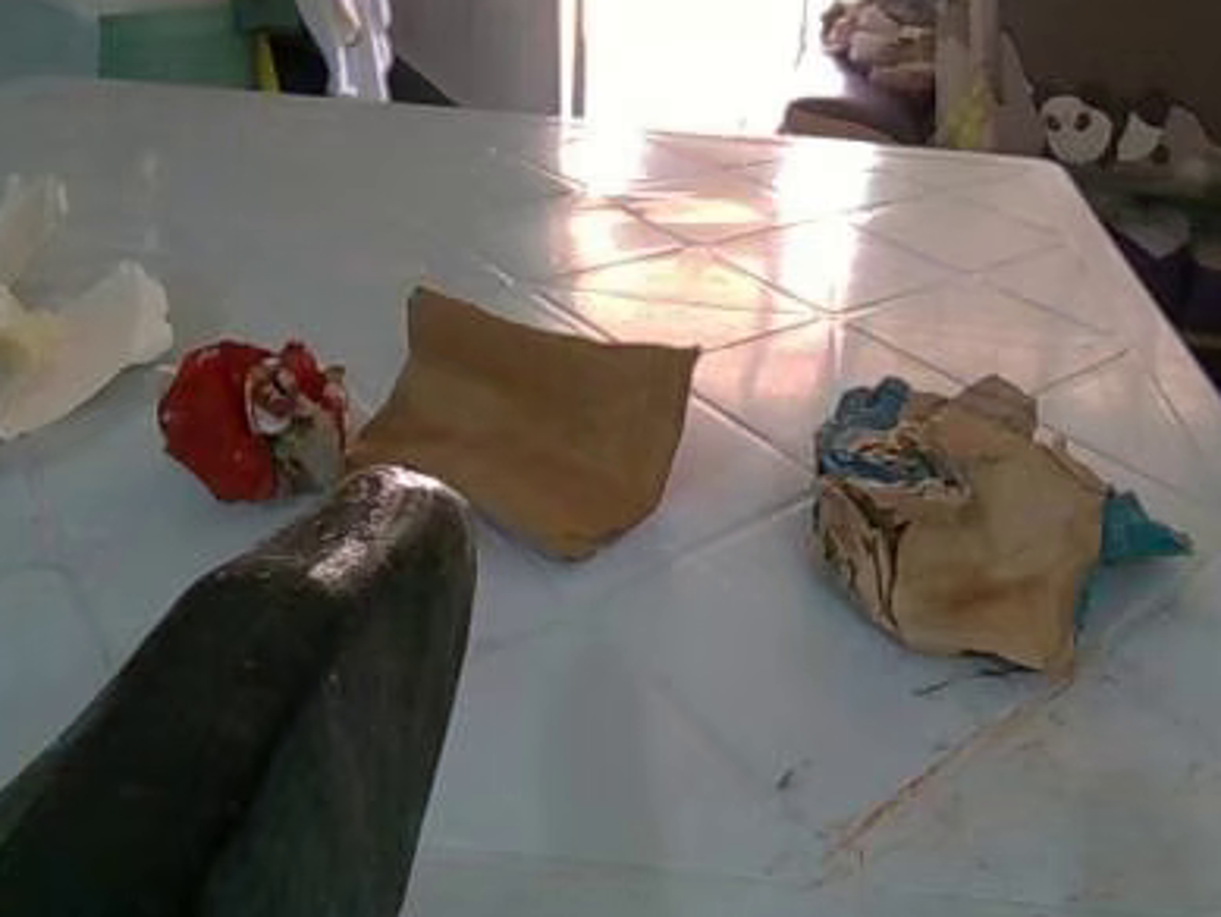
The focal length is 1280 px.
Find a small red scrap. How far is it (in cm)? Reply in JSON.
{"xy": [252, 419], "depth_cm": 34.8}
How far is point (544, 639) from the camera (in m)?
0.318
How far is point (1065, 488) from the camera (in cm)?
34.0
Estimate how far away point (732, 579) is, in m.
0.352
